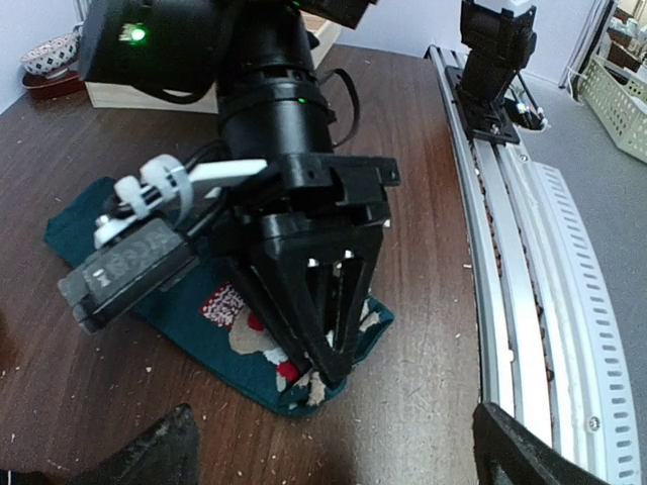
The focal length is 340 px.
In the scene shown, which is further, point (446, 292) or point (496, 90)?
point (496, 90)

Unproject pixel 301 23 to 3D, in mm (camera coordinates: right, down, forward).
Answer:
(-17, -126, 159)

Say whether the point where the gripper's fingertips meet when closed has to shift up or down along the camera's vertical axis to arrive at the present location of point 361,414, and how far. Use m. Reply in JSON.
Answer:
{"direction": "down", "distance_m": 0.037}

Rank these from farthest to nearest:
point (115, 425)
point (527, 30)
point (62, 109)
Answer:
point (62, 109) → point (527, 30) → point (115, 425)

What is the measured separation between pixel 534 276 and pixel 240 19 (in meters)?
0.266

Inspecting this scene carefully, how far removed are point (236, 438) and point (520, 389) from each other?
173 mm

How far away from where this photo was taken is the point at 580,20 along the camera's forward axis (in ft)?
1.343

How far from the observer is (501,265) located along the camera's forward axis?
0.245 meters

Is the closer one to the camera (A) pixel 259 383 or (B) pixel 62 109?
(A) pixel 259 383

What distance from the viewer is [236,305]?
0.643ft

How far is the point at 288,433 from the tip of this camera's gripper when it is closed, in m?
0.086

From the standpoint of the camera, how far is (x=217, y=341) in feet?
0.602

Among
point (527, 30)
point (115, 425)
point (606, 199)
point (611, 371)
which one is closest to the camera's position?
point (115, 425)

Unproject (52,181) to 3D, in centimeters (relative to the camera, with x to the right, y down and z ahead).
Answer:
(-28.7, -7.2, 26.1)

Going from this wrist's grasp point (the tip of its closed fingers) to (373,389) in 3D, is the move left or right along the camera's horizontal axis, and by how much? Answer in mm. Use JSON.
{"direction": "right", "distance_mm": 22}

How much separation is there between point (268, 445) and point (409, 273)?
0.143 meters

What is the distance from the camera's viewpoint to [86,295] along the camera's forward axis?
9.3 cm

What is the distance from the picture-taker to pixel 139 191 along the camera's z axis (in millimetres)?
103

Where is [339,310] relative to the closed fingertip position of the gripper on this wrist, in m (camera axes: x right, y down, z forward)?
(0.002, -0.023, 0.074)

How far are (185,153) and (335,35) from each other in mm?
332

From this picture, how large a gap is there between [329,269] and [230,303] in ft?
0.220

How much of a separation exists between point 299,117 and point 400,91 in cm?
30.1

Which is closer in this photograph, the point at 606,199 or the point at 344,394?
the point at 344,394

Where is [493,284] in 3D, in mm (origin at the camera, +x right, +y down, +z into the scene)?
(117, 24, 229)

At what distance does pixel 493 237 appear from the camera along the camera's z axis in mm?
263

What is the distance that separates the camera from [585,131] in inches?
16.01

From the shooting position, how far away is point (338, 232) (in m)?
0.151
